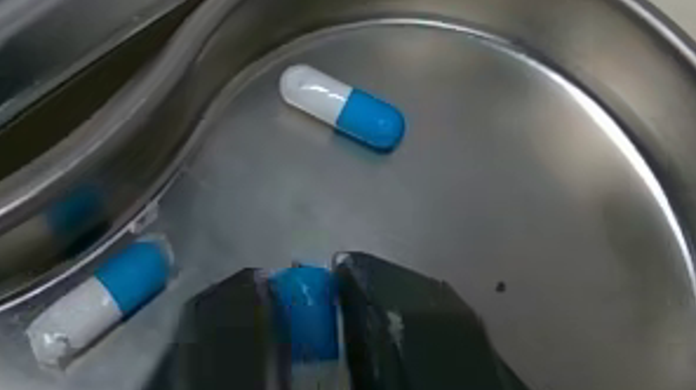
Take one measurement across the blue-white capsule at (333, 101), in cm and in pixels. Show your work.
True size ≈ 2.2 cm
Edge pixels: (282, 76), (402, 136)
Size in the image = sqrt((402 - 282)^2 + (136 - 76)^2) = 134 px
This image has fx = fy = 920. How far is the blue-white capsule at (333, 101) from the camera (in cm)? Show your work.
Distance from the camera = focal length * true size / size in the image = 920 * 2.2 / 134 = 15.1 cm
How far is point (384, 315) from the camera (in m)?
0.08
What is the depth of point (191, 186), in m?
0.15
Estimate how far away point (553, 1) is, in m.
0.15
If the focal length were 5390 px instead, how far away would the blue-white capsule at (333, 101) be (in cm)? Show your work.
Distance from the camera = focal length * true size / size in the image = 5390 * 2.2 / 134 = 88.5 cm
